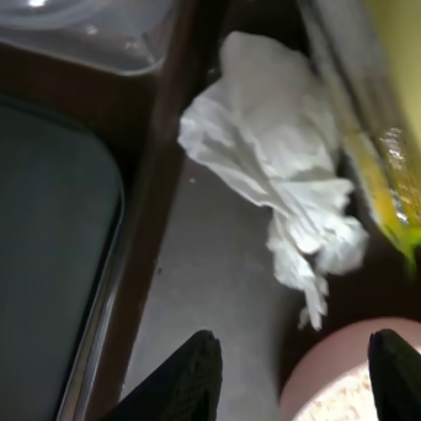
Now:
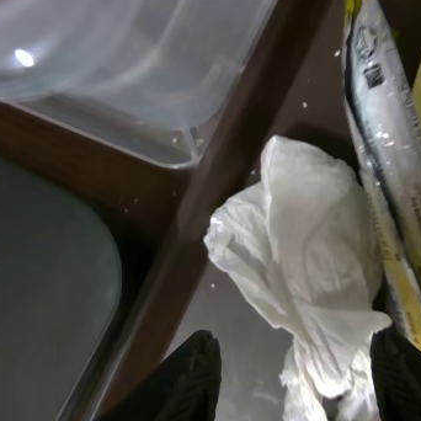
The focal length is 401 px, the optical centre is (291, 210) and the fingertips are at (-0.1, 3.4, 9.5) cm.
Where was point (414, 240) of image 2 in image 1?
[369, 115]
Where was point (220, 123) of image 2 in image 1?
[176, 25]
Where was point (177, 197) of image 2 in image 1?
[148, 105]
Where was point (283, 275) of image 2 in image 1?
[257, 160]
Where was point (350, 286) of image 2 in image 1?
[317, 161]
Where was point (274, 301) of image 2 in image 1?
[254, 183]
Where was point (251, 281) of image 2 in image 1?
[231, 169]
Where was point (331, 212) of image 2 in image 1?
[296, 100]
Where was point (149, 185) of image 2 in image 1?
[113, 95]
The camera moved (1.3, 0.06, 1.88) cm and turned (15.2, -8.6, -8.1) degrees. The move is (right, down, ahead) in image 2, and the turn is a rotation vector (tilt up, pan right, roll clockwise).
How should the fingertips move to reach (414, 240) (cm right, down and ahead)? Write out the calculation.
Match in image 1: (369, 115)
Lens distortion: small
With the camera's turn undone = (369, 115) rotated by (-15.2, 8.6, 8.1) degrees = (437, 238)
Parallax in x = 437 − 414 = 23 px
Pixels from centre = 437 − 291 = 146 px
Depth = (focal length × move right − pixels from centre × move ahead) ÷ parallax = (401 × 1.3 − 146 × 1.88) ÷ 23 = (521.3 − 274.48) ÷ 23 = 246.82 ÷ 23 = 10.7 cm
Right of the camera = (x − centre x) × depth ÷ focal length = (414 − 291) × 10.7 ÷ 401 = 3.3 cm
Down from the camera = (y − centre y) × depth ÷ focal length = (240 − 210) × 10.7 ÷ 401 = 0.8 cm
Offset = (right, down, depth) − fingertips = (3.3, 0.8, 10.7) − (-0.1, 3.4, 9.5) = (3.4, -2.6, 1.2) cm
Would closing now pinch that exact spot? no
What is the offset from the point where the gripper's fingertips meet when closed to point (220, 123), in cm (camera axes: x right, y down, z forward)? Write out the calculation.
Match in image 1: (176, 25)
Lens distortion: small
With the camera's turn undone = (176, 25) rotated by (-15.2, 8.6, 8.1) degrees = (263, 137)
Parallax in x = 263 − 220 = 43 px
Pixels from centre = 263 − 291 = -28 px
Depth = (focal length × move right − pixels from centre × move ahead) ÷ parallax = (401 × 1.3 − (-28) × 1.88) ÷ 43 = (521.3 − (-52.64)) ÷ 43 = 573.94 ÷ 43 = 13.3 cm
Right of the camera = (x − centre x) × depth ÷ focal length = (220 − 291) × 13.3 ÷ 401 = -2.4 cm
Down from the camera = (y − centre y) × depth ÷ focal length = (123 − 210) × 13.3 ÷ 401 = -2.9 cm
Offset = (right, down, depth) − fingertips = (-2.4, -2.9, 13.3) − (-0.1, 3.4, 9.5) = (-2.3, -6.3, 3.8) cm
Would closing now pinch that exact spot? no
